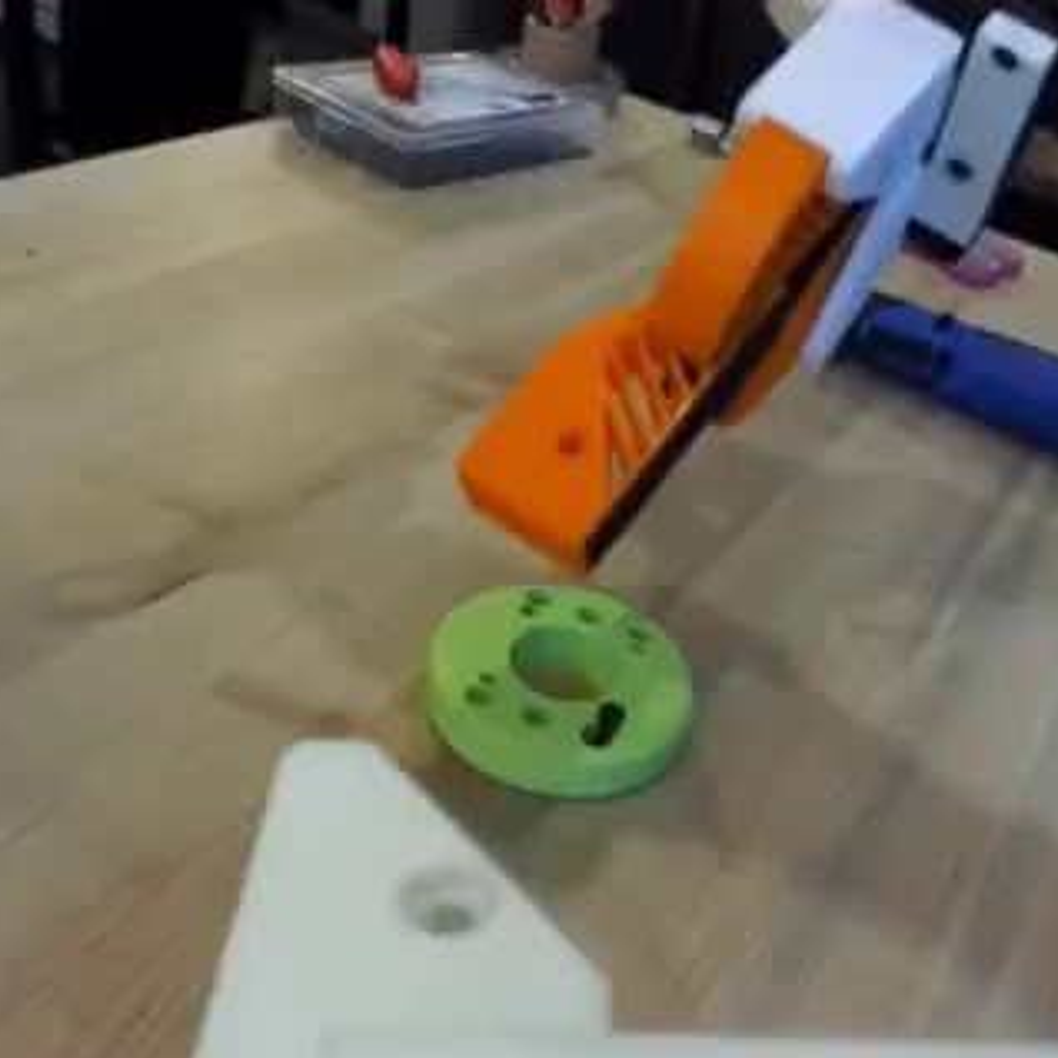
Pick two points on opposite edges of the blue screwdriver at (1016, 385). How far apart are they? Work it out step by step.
Physical size ~ 4.5 cm
Edge pixels: (999, 431), (1032, 347)
Size in the image = sqrt((1032 - 999)**2 + (431 - 347)**2) = 90 px
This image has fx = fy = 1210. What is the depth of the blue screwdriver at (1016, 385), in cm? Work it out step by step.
Depth = focal length * physical size / size in the image = 1210 * 4.5 / 90 = 60.5 cm
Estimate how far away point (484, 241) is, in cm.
71.8
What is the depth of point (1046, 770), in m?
0.437
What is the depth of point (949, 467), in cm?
60.9
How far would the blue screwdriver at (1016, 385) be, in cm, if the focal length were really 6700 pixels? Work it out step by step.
Depth = focal length * physical size / size in the image = 6700 * 4.5 / 90 = 335.0 cm
